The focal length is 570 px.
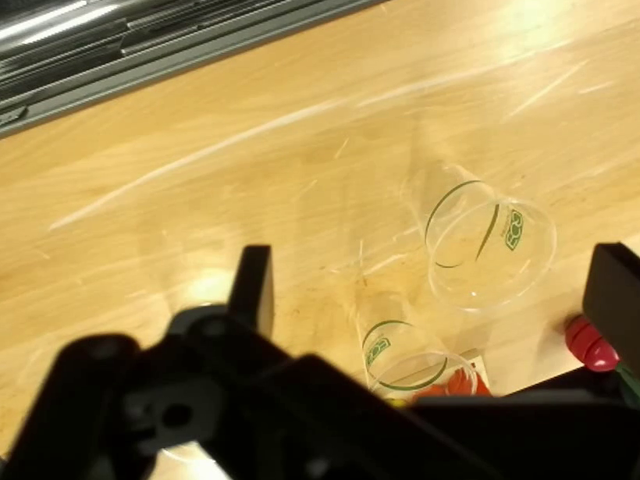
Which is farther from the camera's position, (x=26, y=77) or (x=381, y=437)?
(x=26, y=77)

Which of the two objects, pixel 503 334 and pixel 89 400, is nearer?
pixel 89 400

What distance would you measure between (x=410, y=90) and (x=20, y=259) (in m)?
0.331

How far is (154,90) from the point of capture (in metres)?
0.412

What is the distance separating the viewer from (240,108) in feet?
1.402

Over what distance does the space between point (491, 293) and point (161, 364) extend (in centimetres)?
47.9

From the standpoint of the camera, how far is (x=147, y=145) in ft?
1.407

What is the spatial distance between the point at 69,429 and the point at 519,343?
1.868 feet

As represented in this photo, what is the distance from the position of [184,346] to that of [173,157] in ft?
1.129

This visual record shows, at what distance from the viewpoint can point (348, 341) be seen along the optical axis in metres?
0.547

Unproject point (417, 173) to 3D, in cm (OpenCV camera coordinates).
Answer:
(8.2, -5.6, 47.8)

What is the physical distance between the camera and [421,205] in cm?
49.2

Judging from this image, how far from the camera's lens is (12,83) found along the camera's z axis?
0.413 m

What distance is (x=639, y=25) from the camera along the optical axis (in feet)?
1.490

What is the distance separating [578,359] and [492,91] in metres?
0.306

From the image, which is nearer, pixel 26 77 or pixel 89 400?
pixel 89 400

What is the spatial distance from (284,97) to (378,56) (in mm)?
76

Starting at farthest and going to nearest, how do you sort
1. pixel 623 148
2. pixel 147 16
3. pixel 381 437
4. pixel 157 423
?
pixel 623 148
pixel 147 16
pixel 157 423
pixel 381 437

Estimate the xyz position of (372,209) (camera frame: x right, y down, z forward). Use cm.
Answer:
(4.5, -2.6, 48.4)

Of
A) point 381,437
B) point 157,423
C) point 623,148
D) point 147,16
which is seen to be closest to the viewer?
point 381,437

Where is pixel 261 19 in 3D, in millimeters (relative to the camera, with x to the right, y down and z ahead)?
(-42, -159, 414)

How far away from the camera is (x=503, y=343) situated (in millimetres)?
589

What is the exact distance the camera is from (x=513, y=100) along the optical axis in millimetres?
464
